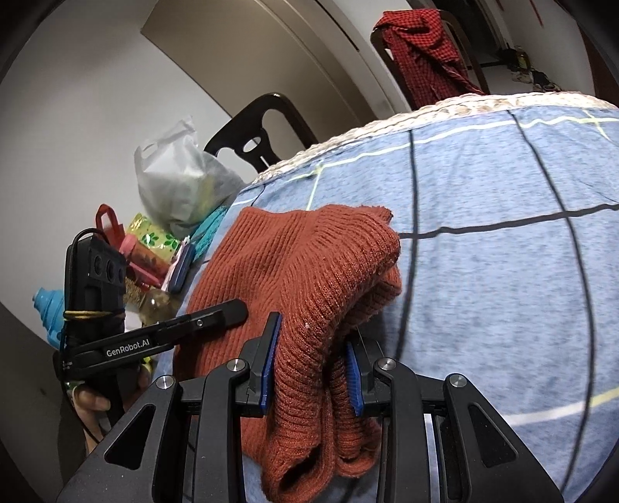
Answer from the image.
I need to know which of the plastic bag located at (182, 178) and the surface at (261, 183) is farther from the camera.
The plastic bag located at (182, 178) is the farther one.
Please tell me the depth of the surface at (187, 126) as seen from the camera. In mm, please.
Its depth is about 645mm.
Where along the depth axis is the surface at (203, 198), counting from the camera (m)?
0.697m.
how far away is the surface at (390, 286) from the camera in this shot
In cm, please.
Around 11.1cm.
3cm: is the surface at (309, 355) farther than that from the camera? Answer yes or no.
Yes
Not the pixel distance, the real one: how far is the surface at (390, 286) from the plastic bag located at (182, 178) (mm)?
740mm or so.
